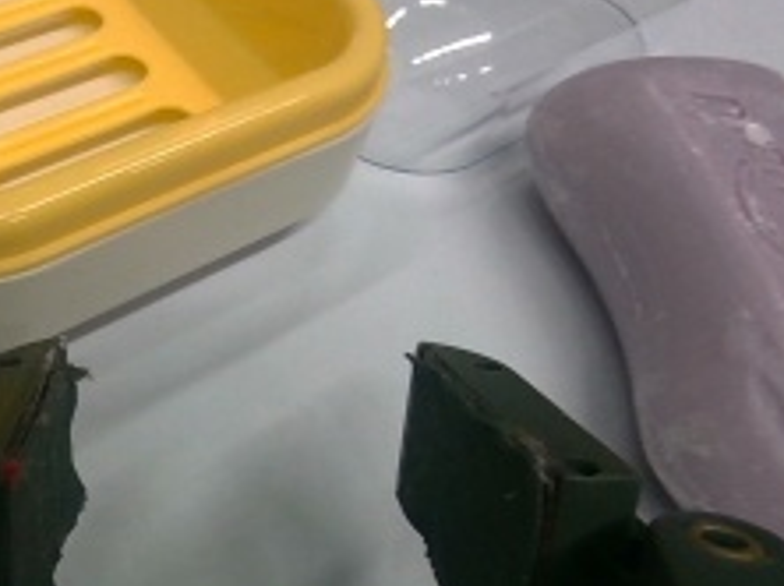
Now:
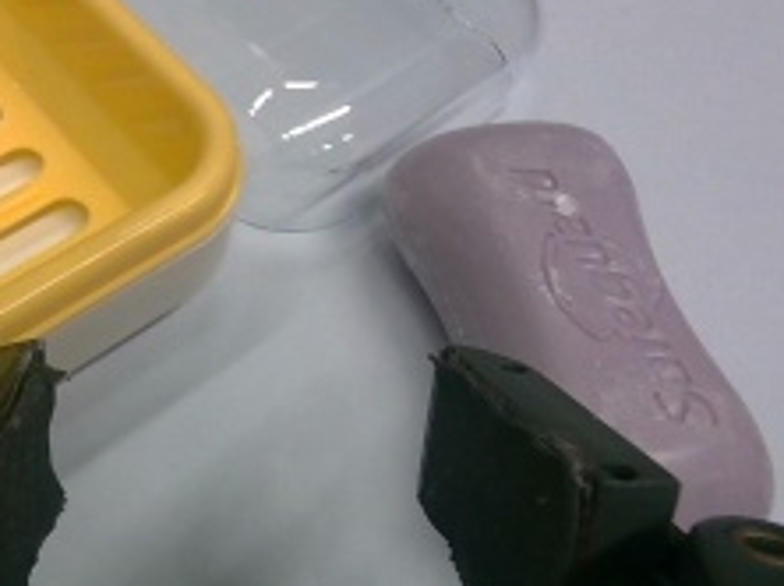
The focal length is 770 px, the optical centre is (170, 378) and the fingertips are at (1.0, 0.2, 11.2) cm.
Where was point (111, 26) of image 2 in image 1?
out of view
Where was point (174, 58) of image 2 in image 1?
out of view
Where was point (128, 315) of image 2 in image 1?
[230, 230]
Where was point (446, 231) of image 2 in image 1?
[613, 157]
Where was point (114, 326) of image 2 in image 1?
[213, 240]
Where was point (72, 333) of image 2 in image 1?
[160, 235]
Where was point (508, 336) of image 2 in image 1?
[694, 267]
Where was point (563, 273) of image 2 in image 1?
[762, 201]
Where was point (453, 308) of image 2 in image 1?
[614, 246]
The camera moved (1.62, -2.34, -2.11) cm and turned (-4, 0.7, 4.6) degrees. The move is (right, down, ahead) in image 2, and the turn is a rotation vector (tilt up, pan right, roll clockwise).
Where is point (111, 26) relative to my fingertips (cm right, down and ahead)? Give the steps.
Match in image 1: out of view, so can't triangulate
Estimated depth ≈ 15.1 cm
Right of the camera = (x - centre x) · depth / focal length = (111 - 170) · 15.1 / 770 = -1.2 cm
Down from the camera = (y - centre y) · depth / focal length = (26 - 378) · 15.1 / 770 = -6.9 cm
From the fingertips = (right, down, depth) - fingertips = (-1.2, -6.9, 15.1) - (1.0, 0.2, 11.2) = (-2.2, -7.1, 3.9) cm
Is that point where the fingertips would close? no
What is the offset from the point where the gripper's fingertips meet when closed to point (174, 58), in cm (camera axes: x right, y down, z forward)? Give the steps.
Match in image 1: out of view, so can't triangulate
Estimated depth ≈ 14.7 cm
Right of the camera = (x - centre x) · depth / focal length = (174 - 170) · 14.7 / 770 = 0.1 cm
Down from the camera = (y - centre y) · depth / focal length = (58 - 378) · 14.7 / 770 = -6.1 cm
From the fingertips = (right, down, depth) - fingertips = (0.1, -6.1, 14.7) - (1.0, 0.2, 11.2) = (-0.9, -6.3, 3.5) cm
Is that point where the fingertips would close? no
